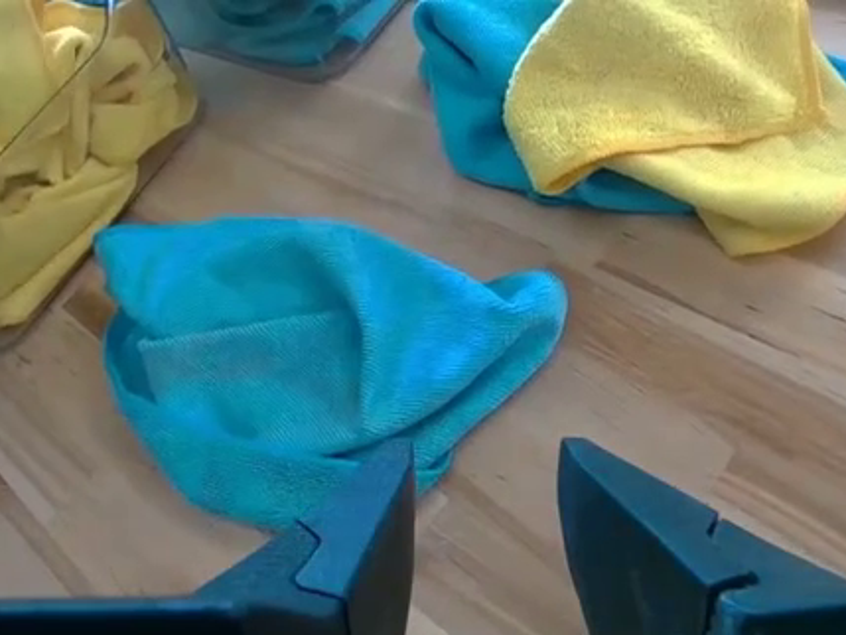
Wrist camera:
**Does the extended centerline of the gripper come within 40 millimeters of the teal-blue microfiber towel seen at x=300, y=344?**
No.

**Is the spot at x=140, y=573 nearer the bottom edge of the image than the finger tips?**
Yes.

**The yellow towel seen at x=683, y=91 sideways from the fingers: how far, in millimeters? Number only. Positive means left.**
-103

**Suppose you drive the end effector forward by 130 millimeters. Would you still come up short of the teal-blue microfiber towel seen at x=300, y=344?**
Yes.

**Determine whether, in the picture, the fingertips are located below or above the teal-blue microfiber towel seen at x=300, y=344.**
Below.

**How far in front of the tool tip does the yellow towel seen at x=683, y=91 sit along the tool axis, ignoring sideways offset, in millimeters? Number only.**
221

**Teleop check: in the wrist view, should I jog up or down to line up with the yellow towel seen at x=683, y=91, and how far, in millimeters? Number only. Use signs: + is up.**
66

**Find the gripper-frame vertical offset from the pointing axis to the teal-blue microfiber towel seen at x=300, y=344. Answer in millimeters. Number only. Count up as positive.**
-49

